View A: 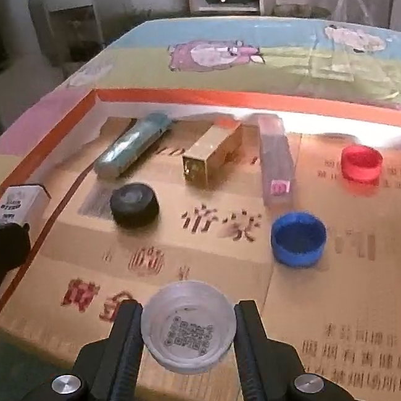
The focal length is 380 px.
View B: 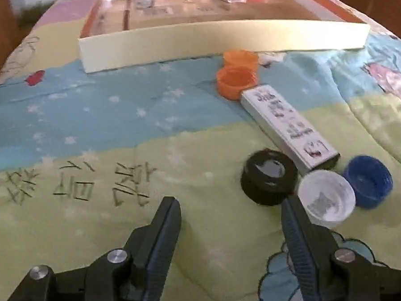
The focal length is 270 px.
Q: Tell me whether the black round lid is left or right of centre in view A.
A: Left.
